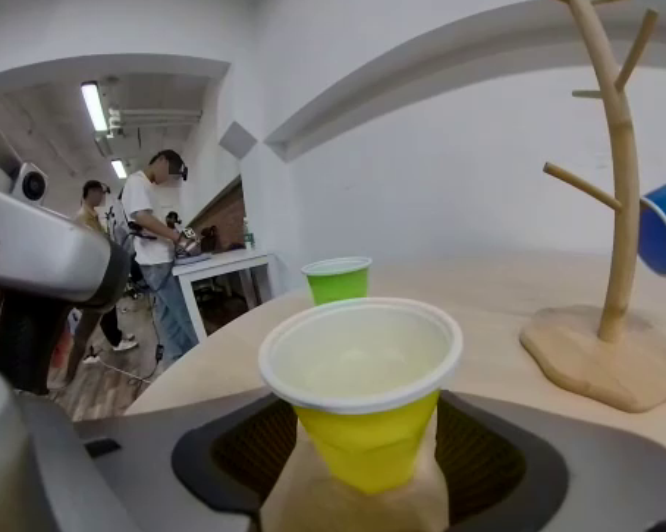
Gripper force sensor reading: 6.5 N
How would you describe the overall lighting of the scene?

Bright indoor lighting.

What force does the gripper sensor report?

The gripper sensor reports a force of 6.5 N.

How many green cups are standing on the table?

There is one green cup on the table.

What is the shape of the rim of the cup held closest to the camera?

The rim of the nearest cup is round.

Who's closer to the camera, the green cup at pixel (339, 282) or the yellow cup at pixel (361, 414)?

The yellow cup

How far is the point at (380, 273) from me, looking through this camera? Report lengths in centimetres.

50.2cm

